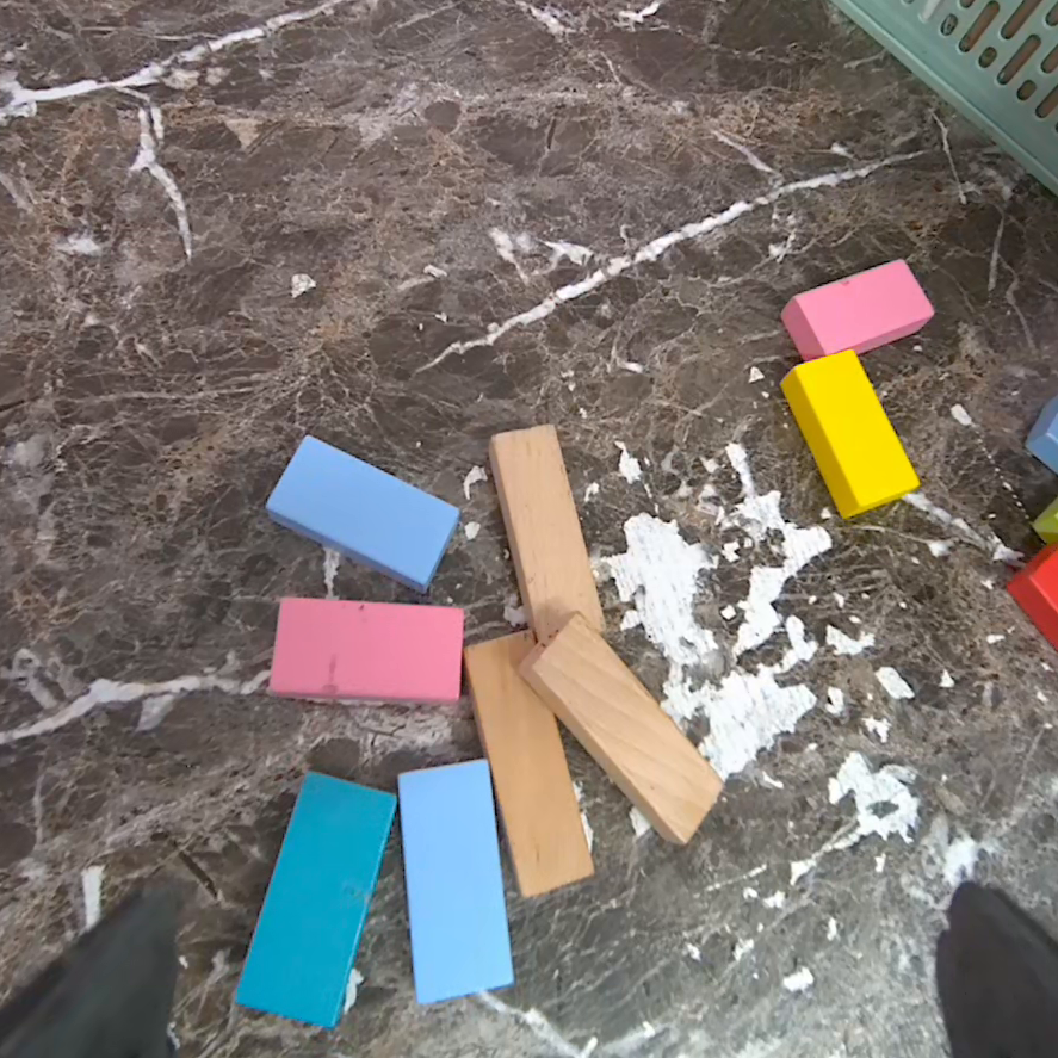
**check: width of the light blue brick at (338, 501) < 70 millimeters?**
yes

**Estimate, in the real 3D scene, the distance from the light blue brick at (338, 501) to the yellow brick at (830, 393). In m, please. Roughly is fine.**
~0.20 meters

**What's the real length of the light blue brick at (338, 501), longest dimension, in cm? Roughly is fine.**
~6 centimeters

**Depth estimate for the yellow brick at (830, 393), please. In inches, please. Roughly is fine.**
~13 inches

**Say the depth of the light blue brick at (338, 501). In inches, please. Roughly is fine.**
~11 inches

